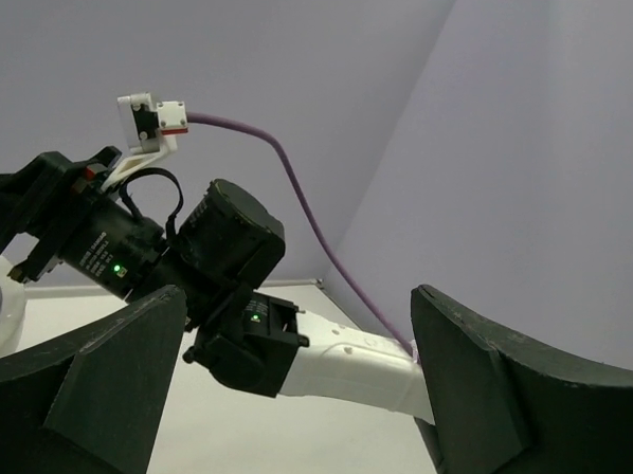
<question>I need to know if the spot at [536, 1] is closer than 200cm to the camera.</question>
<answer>yes</answer>
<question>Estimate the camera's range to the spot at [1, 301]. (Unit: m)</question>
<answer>0.33m</answer>
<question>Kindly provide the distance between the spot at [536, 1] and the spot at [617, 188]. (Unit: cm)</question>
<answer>41cm</answer>
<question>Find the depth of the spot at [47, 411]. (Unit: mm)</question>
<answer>72mm</answer>
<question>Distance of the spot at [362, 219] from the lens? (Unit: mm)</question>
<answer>1161mm</answer>
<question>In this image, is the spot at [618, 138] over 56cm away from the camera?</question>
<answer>yes</answer>
